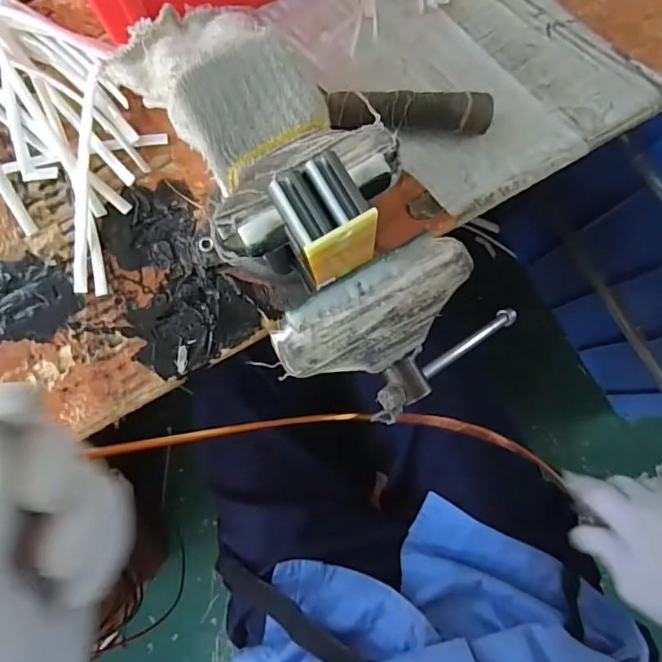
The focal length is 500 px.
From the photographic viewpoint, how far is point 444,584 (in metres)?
0.423

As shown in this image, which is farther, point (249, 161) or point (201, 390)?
point (201, 390)

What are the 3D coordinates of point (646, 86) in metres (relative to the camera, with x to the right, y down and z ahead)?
(0.258, -0.201, 0.401)

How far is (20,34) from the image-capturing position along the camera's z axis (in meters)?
0.390

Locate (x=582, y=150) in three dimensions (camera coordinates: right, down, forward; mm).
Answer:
(201, -145, 392)

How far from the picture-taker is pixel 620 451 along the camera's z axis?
115.4cm

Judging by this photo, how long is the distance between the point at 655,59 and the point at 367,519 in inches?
21.42

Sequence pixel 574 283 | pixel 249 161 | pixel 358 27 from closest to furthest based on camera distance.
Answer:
pixel 249 161 → pixel 358 27 → pixel 574 283

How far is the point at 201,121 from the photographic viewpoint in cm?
26.7

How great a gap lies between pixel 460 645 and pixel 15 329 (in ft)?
1.293

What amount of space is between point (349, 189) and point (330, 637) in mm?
377

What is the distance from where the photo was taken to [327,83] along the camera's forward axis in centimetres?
39.2

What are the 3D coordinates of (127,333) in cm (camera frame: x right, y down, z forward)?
(-14.9, 0.1, 36.4)

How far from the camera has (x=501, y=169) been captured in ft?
1.261

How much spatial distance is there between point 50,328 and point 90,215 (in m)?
0.088

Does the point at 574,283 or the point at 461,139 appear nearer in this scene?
the point at 461,139

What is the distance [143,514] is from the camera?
1.063 metres

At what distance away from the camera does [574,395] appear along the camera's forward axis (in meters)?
1.162

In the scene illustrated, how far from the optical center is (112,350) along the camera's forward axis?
1.190ft

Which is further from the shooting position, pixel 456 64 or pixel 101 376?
pixel 456 64

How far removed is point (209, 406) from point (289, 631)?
0.214 m

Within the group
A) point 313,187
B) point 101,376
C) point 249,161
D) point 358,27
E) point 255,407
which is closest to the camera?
point 313,187

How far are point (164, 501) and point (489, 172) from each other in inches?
39.08
